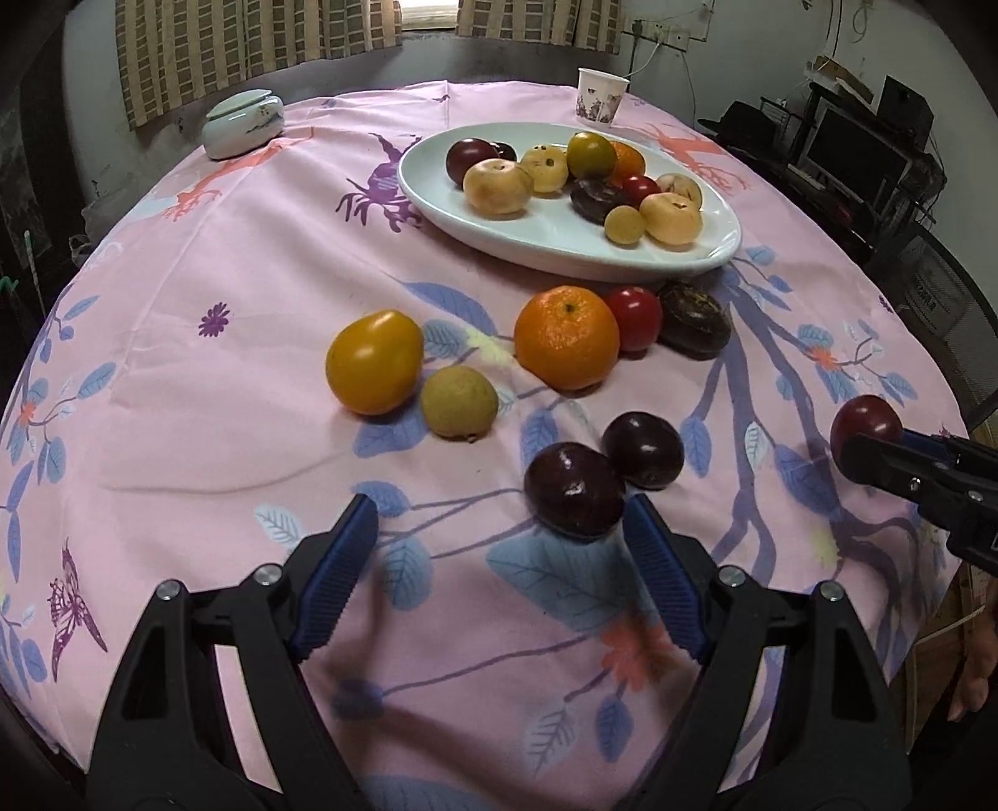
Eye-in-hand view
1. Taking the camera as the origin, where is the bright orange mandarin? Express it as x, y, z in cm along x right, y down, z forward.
(2.6, -2.3, 14.6)
